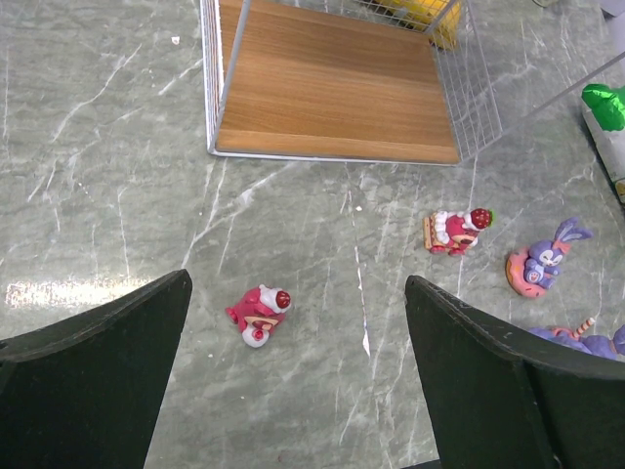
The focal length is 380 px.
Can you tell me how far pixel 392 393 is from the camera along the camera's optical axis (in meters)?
0.369

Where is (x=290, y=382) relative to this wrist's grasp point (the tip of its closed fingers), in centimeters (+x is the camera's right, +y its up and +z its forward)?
(-1.2, -11.2, 18.9)

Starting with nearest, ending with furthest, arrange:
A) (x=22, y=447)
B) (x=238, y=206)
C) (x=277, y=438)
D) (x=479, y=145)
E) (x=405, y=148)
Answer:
(x=22, y=447) → (x=277, y=438) → (x=238, y=206) → (x=405, y=148) → (x=479, y=145)

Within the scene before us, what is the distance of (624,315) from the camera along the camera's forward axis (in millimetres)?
516

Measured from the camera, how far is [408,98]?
0.464m

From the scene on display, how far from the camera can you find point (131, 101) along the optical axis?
357 mm

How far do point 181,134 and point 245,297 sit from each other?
0.571 feet

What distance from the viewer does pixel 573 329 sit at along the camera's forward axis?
47.5 cm

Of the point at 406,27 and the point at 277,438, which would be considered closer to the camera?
the point at 277,438

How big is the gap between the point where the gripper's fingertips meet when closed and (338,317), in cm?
23.2

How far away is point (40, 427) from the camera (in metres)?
0.070

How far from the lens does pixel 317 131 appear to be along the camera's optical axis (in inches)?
15.96

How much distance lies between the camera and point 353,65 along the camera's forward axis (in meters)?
0.448

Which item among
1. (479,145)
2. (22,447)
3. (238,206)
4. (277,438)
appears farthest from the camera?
(479,145)

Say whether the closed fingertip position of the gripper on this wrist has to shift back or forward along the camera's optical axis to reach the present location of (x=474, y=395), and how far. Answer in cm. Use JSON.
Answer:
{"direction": "back", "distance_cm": 6.4}

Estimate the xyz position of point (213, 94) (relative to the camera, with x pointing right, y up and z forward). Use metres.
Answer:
(-0.094, 0.137, 0.367)

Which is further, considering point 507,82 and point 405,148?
point 507,82

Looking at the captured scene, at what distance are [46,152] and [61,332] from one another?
301 millimetres

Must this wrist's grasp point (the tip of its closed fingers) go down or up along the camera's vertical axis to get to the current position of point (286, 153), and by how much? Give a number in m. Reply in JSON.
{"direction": "up", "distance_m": 0.102}

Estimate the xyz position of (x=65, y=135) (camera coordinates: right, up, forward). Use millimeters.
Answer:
(-213, 88, 329)

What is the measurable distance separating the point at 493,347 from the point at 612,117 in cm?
64.4

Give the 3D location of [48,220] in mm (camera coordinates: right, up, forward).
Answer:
(-213, 13, 306)

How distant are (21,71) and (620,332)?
0.639 meters

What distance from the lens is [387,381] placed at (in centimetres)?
37.0

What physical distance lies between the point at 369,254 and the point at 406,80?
0.756 feet

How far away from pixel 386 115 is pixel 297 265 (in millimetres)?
210

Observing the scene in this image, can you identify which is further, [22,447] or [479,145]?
[479,145]
